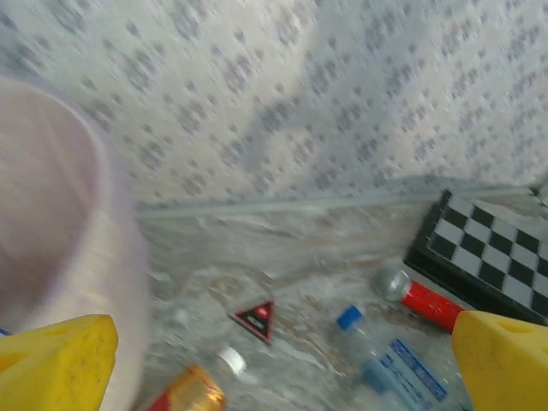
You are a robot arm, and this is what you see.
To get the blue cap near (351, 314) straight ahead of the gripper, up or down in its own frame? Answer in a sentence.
In the gripper's own frame, pointing straight at the blue cap near (351, 314) requires the gripper to move down.
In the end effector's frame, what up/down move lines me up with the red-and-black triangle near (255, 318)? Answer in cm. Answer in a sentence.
For the arm to point straight at the red-and-black triangle near (255, 318), its up/down shift in the gripper's own frame is 25.5 centimeters down.
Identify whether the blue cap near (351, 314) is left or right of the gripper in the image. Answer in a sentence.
The blue cap near (351, 314) lies to the gripper's right.
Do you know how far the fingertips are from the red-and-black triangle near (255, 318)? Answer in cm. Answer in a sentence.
The gap between the jaw tips and the red-and-black triangle near (255, 318) is about 37.1 centimeters.
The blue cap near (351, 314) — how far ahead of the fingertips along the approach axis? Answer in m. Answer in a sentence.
The along-axis distance from the fingertips to the blue cap near (351, 314) works out to 0.260 meters.
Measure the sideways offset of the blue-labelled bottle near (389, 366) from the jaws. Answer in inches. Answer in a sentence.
Measured sideways from the fingers, the position of the blue-labelled bottle near (389, 366) is 4.9 inches right.
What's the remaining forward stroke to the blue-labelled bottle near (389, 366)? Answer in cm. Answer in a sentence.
Depth-wise, along the approach, the blue-labelled bottle near (389, 366) lies in front of the fingers by 19.8 centimeters.
